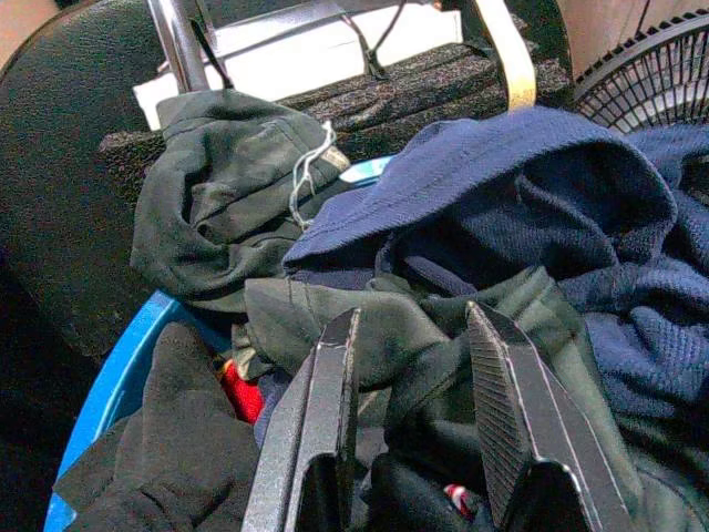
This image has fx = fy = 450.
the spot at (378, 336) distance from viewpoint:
13.3 centimeters
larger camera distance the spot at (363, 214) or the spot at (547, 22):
The spot at (547, 22)
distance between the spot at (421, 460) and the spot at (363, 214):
8.4 centimeters
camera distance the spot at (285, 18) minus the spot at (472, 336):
14.9 centimeters
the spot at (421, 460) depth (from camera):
11.9 centimeters
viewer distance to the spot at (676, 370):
11.7 centimeters
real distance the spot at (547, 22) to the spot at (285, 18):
18.3 centimeters
